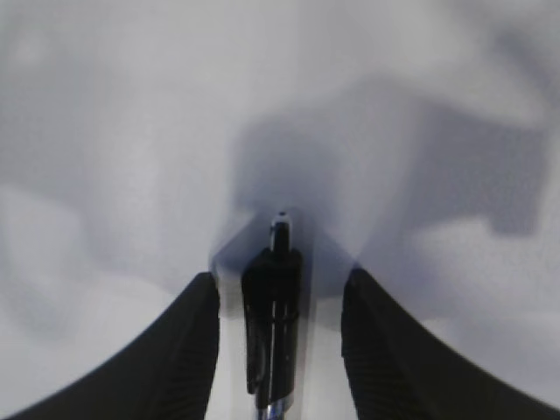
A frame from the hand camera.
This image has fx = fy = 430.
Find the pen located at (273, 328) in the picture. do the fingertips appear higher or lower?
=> higher
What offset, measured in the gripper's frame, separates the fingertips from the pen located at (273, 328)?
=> left 0.1 cm, down 0.9 cm, back 0.9 cm
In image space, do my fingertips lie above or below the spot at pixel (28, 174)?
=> below
